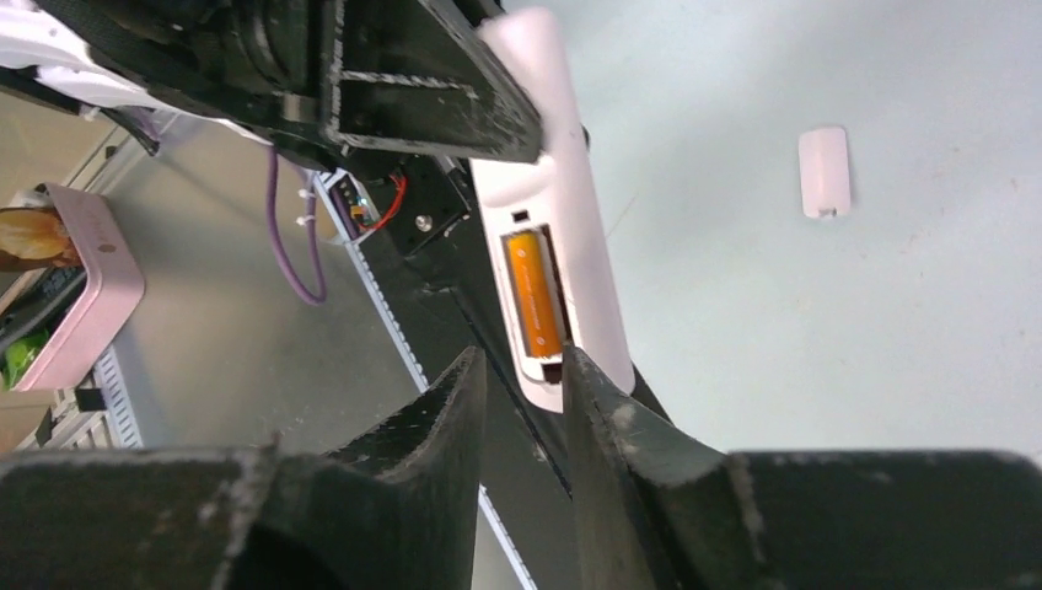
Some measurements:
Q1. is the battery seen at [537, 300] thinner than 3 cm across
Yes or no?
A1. yes

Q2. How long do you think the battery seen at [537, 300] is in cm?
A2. around 4.5 cm

